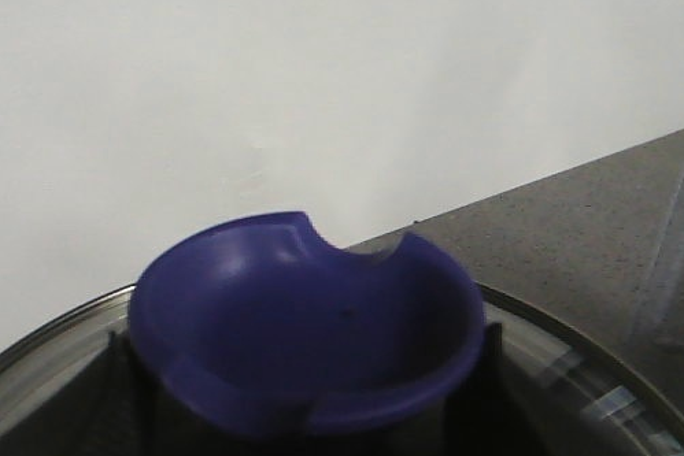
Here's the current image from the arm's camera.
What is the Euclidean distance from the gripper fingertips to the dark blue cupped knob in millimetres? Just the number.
8
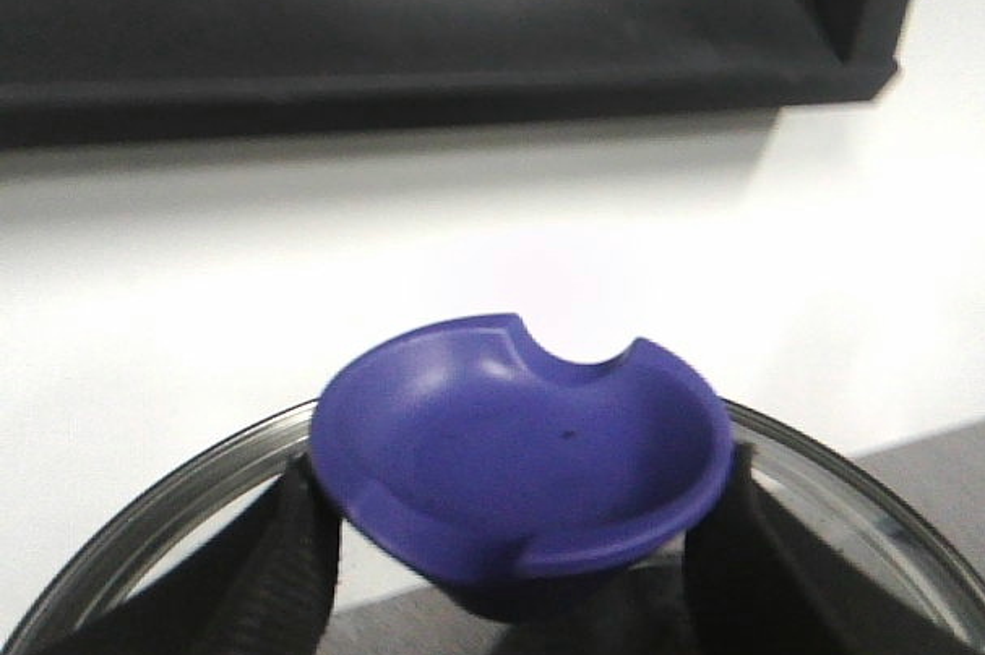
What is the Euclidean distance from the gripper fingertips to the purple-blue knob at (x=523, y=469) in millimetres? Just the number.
6
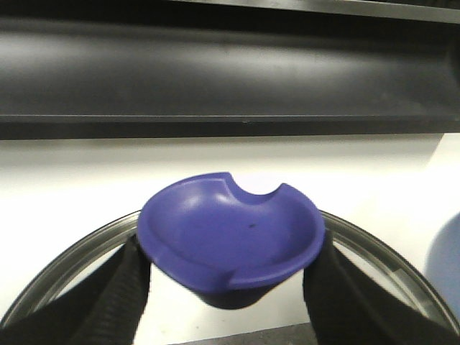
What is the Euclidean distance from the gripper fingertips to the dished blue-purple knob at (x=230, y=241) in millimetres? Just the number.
6
